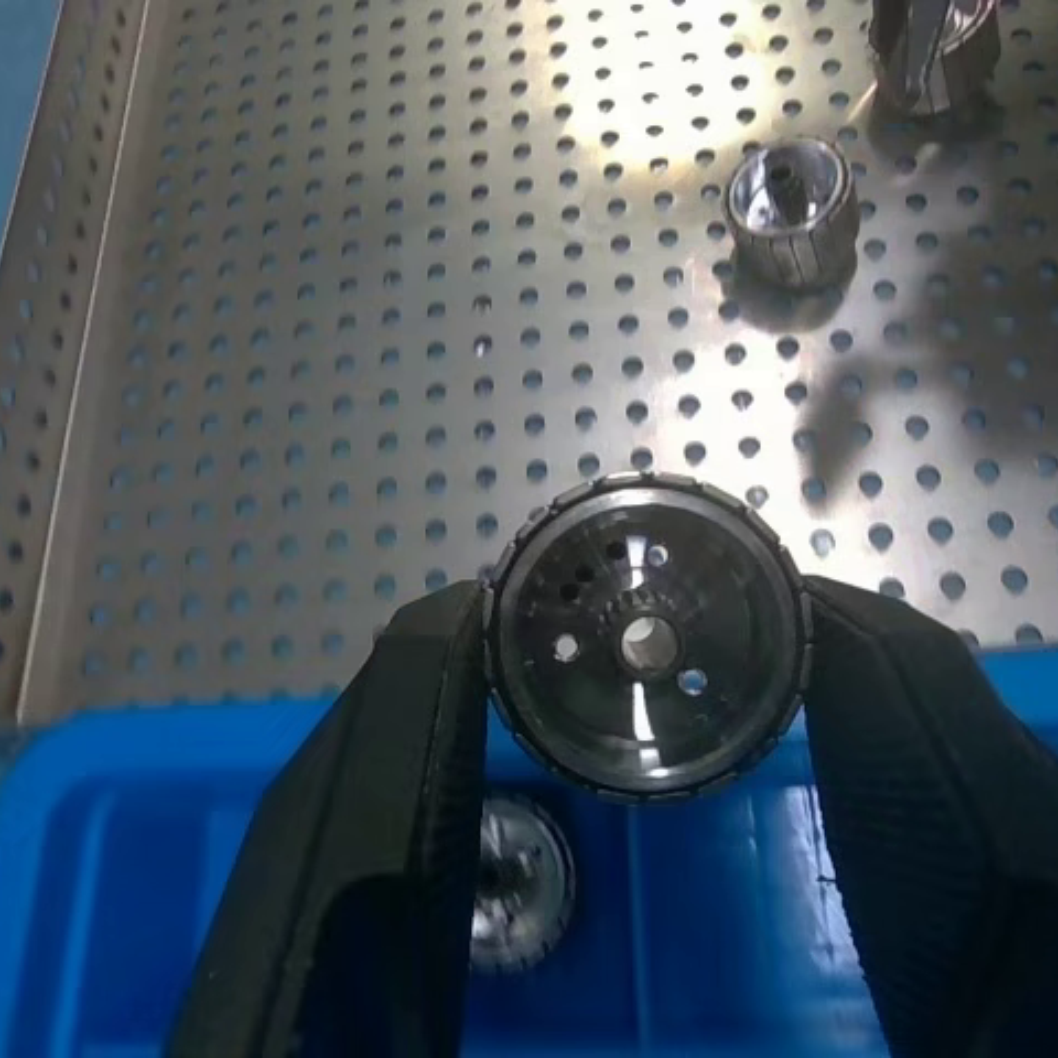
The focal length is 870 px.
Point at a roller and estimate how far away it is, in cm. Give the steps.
Position in the image: (644, 640)
Edges: (648, 474), (648, 801)
Size in the image = 801 - 474 = 327 px
Actual size ≈ 3.7 cm
Distance = focal length × actual size / size in the image = 870 × 3.7 / 327 = 9.8 cm
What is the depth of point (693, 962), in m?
0.179
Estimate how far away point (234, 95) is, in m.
0.334
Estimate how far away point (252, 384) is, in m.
0.284
